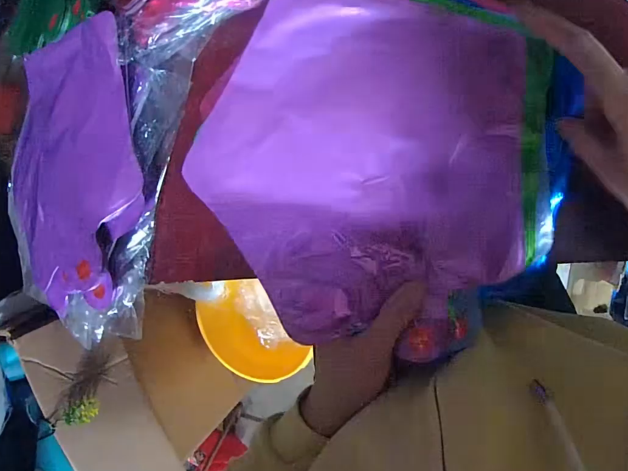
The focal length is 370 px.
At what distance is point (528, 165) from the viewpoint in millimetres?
194

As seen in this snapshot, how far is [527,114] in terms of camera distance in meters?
0.191

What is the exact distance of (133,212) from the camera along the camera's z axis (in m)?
0.273

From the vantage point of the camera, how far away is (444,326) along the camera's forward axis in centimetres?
21.9

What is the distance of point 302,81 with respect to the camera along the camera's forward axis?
8.88 inches

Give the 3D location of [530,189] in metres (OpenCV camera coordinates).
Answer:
(0.127, -0.031, 0.195)

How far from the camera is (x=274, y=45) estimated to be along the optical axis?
0.225 metres

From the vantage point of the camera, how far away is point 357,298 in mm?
230

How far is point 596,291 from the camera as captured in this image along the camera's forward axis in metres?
0.476

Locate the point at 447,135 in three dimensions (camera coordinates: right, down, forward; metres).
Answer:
(0.077, -0.062, 0.208)

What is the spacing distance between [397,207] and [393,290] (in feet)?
0.168

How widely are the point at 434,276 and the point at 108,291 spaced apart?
253 mm

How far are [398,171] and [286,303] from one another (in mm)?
109

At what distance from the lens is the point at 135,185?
0.268m

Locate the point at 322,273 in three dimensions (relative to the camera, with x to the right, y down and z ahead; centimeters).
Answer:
(0.5, 2.4, 23.7)
